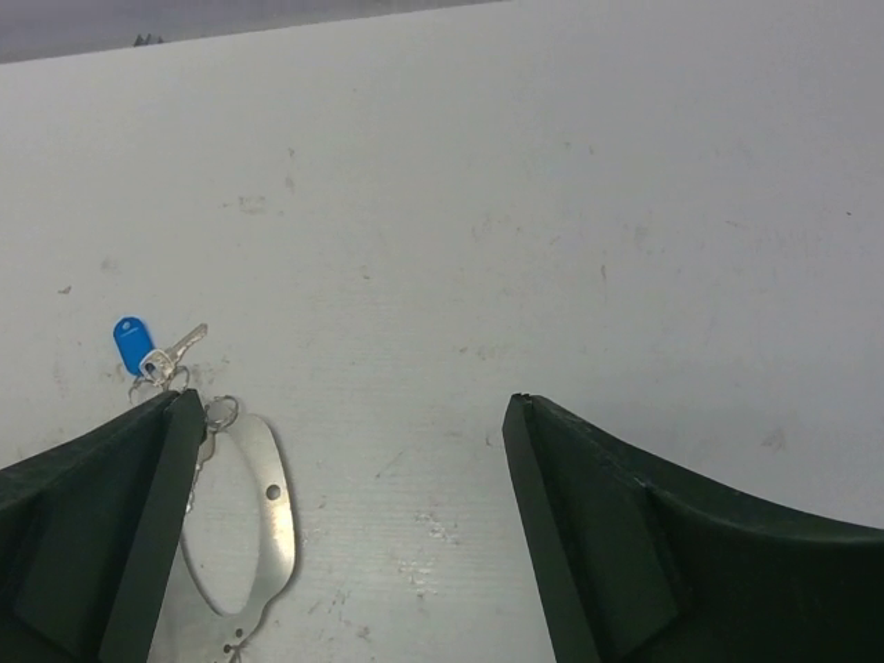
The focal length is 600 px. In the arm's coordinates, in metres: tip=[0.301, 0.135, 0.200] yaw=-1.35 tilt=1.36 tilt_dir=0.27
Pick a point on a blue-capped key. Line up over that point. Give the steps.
Blue-capped key: at (133, 339)
Where the gripper would land: (438, 534)
Offset right in the picture ≈ -0.206 m
Offset up in the picture ≈ 0.138 m
Picture right, in the arm's axes = (cos(yaw), sin(yaw)) = (cos(-1.35), sin(-1.35)) = (0.219, -0.976)
Picture up, in the arm's axes = (-sin(yaw), cos(yaw)) = (0.976, 0.219)
Move = offset right * picture right + offset up * picture up = -0.206 * (0.219, -0.976) + 0.138 * (0.976, 0.219) = (0.090, 0.231) m
Target = tip + move = (0.301, 0.135) + (0.090, 0.231) = (0.391, 0.366) m
Length of the move = sqrt(0.090^2 + 0.231^2) = 0.248 m
Already lined up (within 0.02 m)? 0.248 >= 0.02, so no
